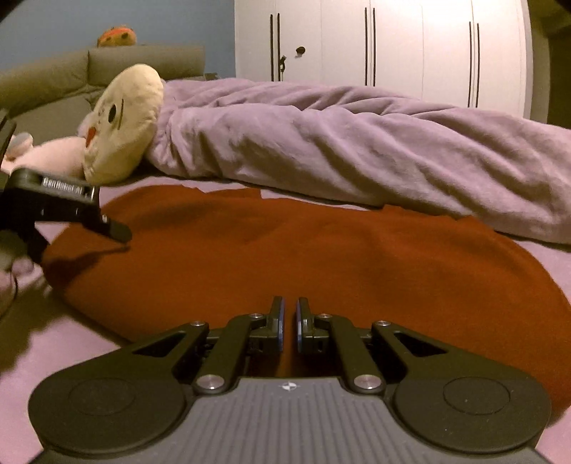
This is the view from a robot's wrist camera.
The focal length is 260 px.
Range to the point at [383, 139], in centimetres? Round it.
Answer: Close to 32 cm.
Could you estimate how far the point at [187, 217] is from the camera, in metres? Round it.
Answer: Around 0.23 m.
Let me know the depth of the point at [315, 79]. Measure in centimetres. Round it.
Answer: It's roughly 181 cm from the lens.
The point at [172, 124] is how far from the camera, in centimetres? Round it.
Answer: 47 cm.
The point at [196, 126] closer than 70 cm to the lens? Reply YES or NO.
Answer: YES
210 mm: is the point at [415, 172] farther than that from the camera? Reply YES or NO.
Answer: YES
